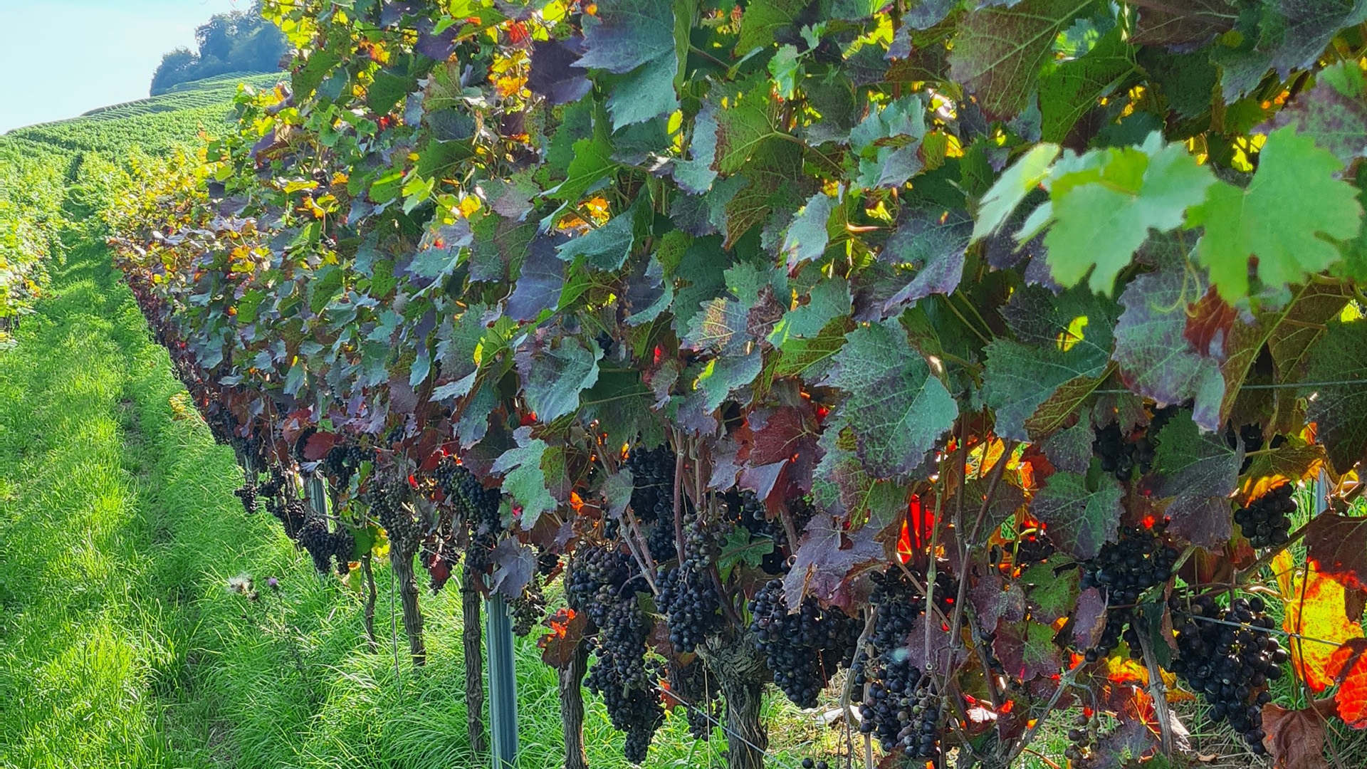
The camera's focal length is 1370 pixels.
[request] Report the longest visible dimension of the purple grape leaf at [1166, 345].
[reply] Roughly 12.1 centimetres.
[request] The purple grape leaf at [1166, 345] is how far from the camera?
[reply] It's roughly 99.8 centimetres from the lens.
